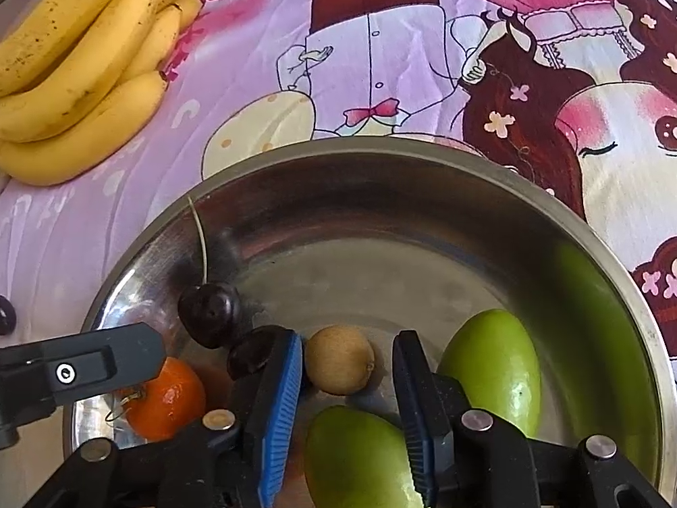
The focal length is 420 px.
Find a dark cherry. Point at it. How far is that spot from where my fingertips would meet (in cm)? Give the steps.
Where the fingertips would meet: pixel (346, 347), depth ≈ 12.9 cm
Dark cherry: pixel (208, 309), depth ≈ 15.9 cm
Forward = object depth - fingertip depth = 15.9 - 12.9 = 3.0 cm
Right of the fingertips ≈ -5.5 cm
Down from the fingertips ≈ -0.6 cm
Straight-line distance = √(forward² + right² + down²) = √(3.0² + (-5.5)² + (-0.6)²) = 6.3 cm
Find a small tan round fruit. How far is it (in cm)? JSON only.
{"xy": [340, 361], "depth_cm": 11.9}
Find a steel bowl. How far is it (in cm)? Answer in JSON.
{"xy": [385, 236], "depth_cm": 16.5}
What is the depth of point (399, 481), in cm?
10.4
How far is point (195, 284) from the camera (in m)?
0.174
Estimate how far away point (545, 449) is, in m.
0.070
